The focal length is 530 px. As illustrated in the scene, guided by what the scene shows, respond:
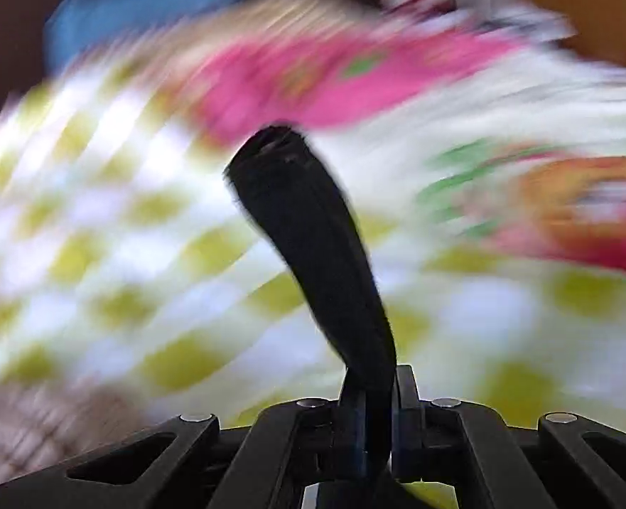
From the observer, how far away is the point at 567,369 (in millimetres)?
321

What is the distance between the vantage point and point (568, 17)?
183.4cm

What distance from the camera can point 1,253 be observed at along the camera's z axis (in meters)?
0.560

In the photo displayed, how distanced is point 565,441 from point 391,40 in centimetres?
103.6

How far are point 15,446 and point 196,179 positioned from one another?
0.411 m

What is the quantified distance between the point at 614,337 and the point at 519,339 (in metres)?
0.071

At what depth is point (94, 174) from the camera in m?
0.643

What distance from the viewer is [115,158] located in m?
0.657

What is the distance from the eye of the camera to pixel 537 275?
15.50 inches

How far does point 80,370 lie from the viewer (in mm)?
400

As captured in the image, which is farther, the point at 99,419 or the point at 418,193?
the point at 418,193

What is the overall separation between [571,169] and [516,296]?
0.599ft

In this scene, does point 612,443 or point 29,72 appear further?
point 29,72

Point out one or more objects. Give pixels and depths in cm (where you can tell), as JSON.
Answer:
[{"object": "yellow-checked floral bedspread", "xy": [596, 328], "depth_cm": 33.7}, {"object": "dark navy garment", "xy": [315, 249]}]

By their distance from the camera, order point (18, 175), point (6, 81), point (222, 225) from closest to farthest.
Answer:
point (222, 225), point (18, 175), point (6, 81)

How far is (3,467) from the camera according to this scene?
232 mm

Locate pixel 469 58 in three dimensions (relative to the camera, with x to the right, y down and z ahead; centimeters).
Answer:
(30.2, -39.1, 97.0)

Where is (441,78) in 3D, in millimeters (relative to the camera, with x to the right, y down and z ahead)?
(222, -312, 881)
